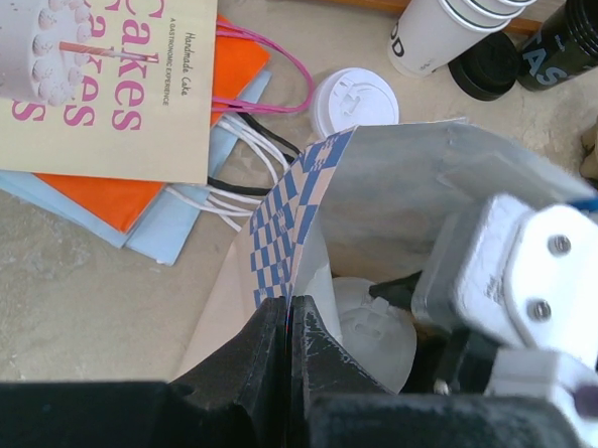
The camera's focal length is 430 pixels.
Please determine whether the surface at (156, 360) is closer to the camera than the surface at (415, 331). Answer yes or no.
no
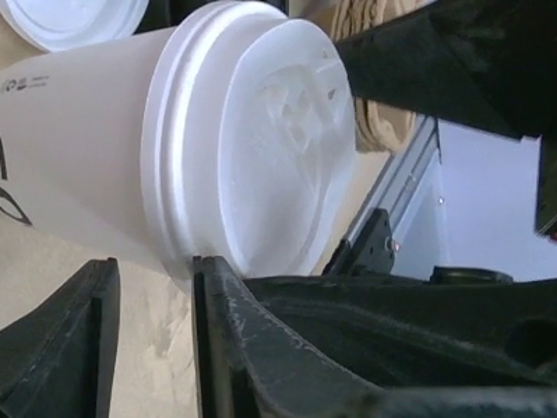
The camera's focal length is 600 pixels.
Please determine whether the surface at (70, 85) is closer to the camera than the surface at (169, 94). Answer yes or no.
no
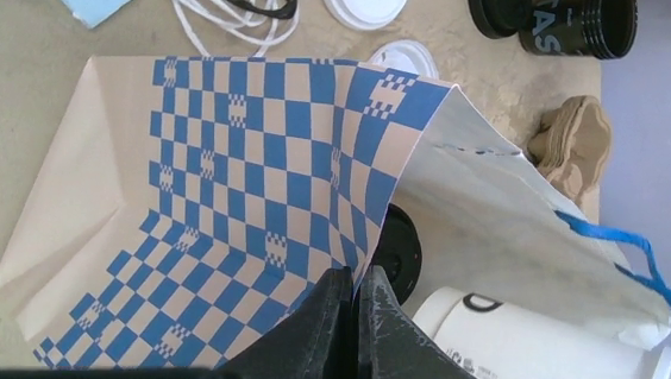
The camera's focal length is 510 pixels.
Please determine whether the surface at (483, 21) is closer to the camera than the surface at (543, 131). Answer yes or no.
yes
